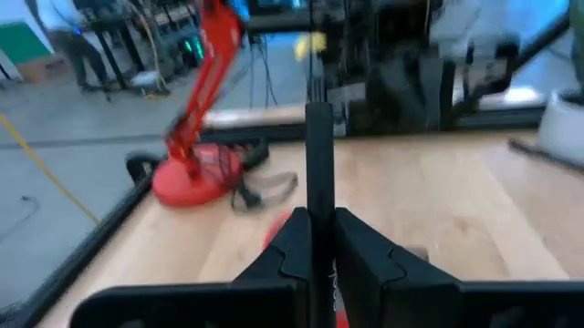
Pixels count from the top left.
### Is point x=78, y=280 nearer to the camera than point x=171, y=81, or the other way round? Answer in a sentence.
Of point x=171, y=81 and point x=78, y=280, the shallower in depth is point x=78, y=280.

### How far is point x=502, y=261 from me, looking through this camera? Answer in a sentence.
Point x=502, y=261 appears at a camera distance of 29.8 centimeters.

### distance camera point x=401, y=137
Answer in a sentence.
The camera is separated from point x=401, y=137 by 52.6 centimeters.

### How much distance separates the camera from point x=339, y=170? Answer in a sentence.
From the viewpoint of this photo, point x=339, y=170 is 46.9 centimeters away.

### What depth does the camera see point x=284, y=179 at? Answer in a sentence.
The estimated depth of point x=284, y=179 from the camera is 46.9 centimeters.

